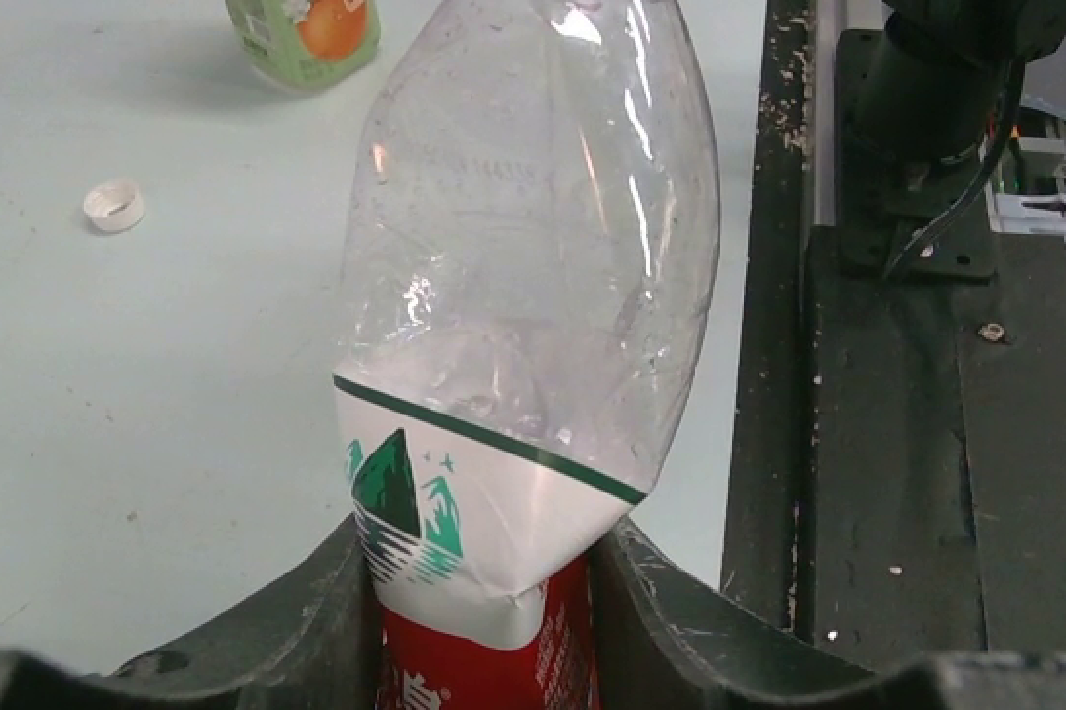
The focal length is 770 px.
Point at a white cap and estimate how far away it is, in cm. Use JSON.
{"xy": [114, 207], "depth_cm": 43.5}
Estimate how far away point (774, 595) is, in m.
0.294
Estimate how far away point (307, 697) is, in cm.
8.5
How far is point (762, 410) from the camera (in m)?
0.338
